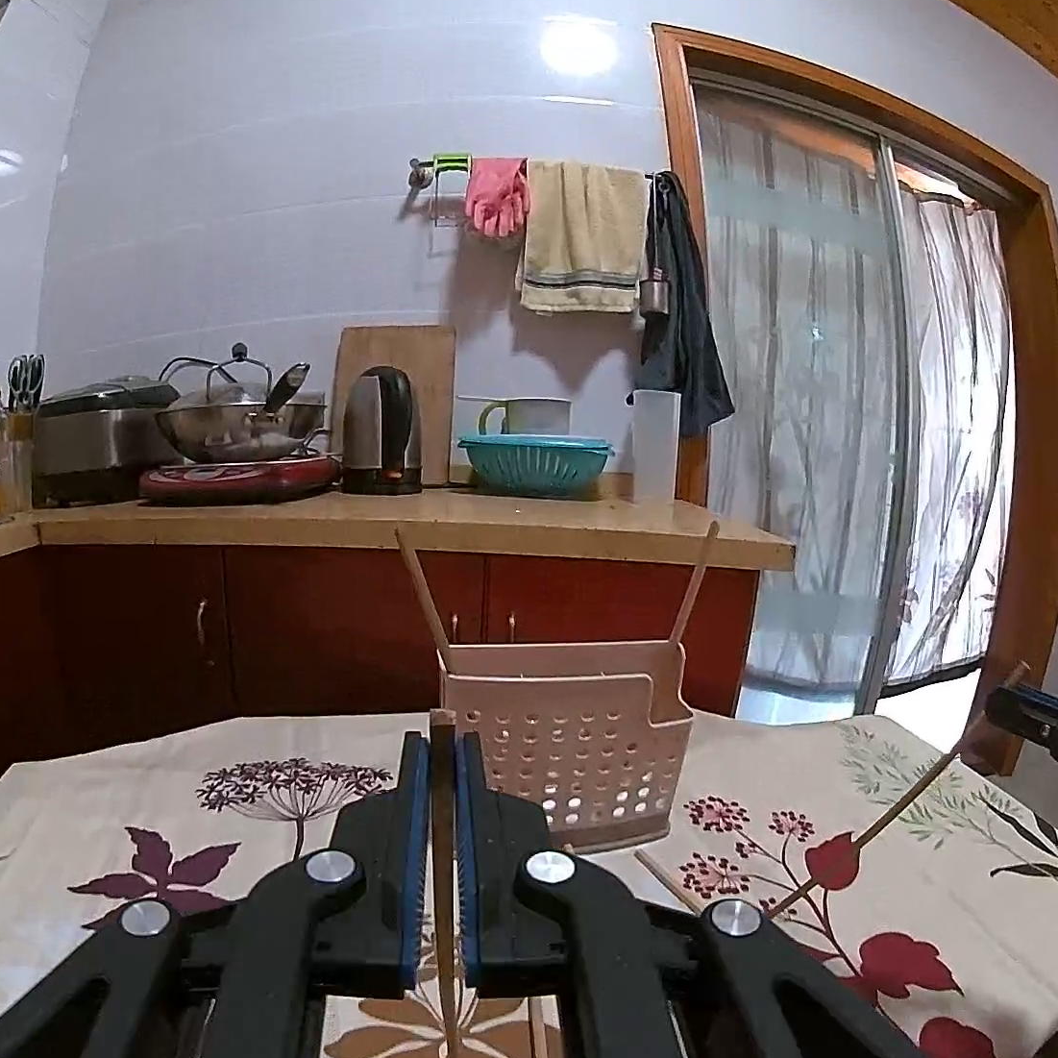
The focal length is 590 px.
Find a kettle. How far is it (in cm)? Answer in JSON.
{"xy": [381, 426], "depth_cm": 99.0}
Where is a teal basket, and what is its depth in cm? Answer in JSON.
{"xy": [515, 464], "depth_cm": 101.5}
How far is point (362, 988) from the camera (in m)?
0.062
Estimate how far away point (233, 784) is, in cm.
48.3
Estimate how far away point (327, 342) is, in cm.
122.9
